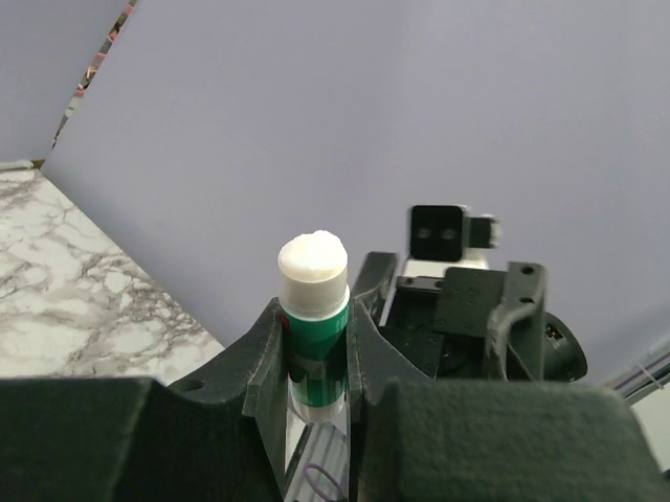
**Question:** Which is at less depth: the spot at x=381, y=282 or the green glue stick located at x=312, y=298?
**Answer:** green glue stick located at x=312, y=298

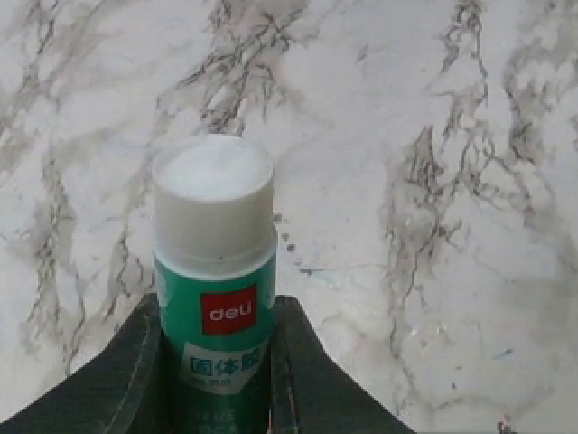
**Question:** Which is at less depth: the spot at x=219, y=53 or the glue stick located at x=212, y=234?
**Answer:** glue stick located at x=212, y=234

